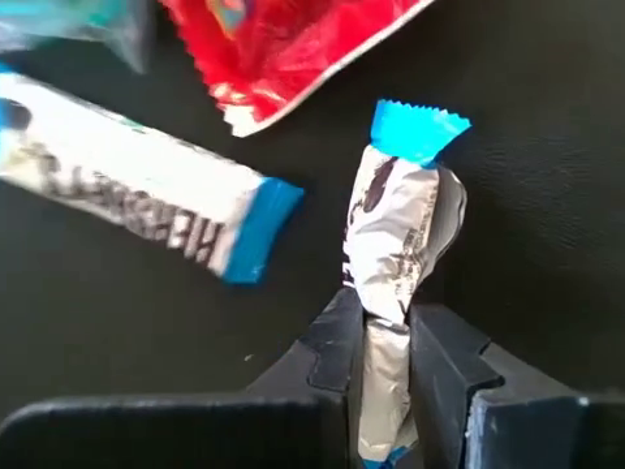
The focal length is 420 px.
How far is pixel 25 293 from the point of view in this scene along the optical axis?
0.140 meters

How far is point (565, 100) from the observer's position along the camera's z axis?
103 mm

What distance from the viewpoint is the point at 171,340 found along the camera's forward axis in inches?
5.36

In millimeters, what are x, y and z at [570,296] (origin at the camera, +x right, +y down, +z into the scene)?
(73, 17, 113)

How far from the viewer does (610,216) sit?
0.352ft

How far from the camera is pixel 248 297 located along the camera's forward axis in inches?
5.06

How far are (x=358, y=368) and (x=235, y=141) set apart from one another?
72mm

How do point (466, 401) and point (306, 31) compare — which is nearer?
point (466, 401)

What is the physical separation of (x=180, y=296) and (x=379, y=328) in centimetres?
6.9

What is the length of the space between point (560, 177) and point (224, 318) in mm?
104

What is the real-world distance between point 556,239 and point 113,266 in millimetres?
130

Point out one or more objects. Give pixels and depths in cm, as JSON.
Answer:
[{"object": "red wrapper", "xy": [288, 46], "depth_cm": 10.1}, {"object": "blue-and-white candy", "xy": [399, 223], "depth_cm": 9.4}, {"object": "blue crimp", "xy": [417, 130], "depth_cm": 9.6}]

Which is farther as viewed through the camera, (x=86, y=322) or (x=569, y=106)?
(x=86, y=322)

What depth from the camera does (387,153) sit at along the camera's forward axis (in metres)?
0.098

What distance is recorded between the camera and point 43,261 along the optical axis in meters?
0.137

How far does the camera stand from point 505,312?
116 mm

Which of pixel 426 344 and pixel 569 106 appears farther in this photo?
pixel 569 106

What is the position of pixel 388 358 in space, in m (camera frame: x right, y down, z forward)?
(0.016, 0.026, 0.089)
